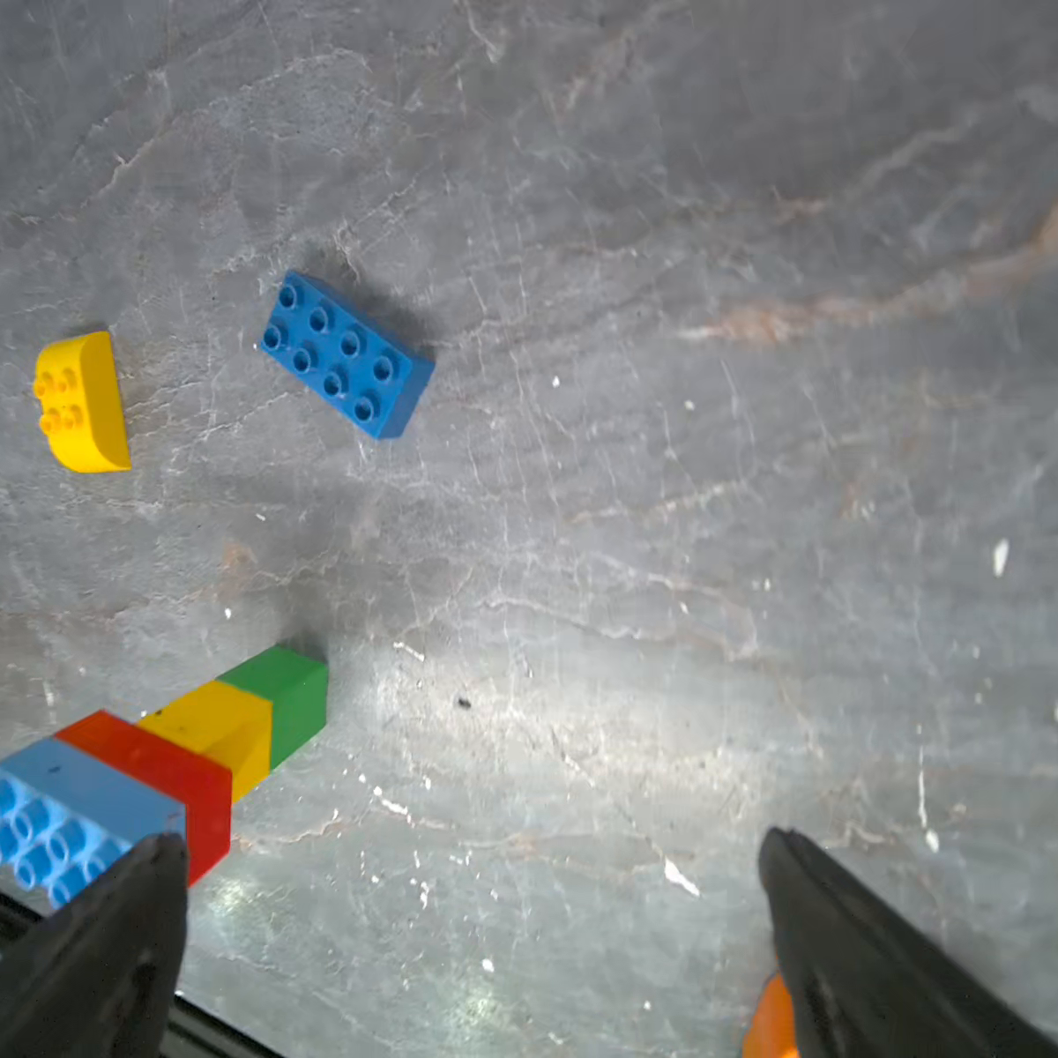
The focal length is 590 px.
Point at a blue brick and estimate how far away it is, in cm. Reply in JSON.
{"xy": [349, 361], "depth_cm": 22.5}
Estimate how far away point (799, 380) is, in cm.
18.7
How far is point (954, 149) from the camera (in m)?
0.164
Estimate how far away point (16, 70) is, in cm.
28.7
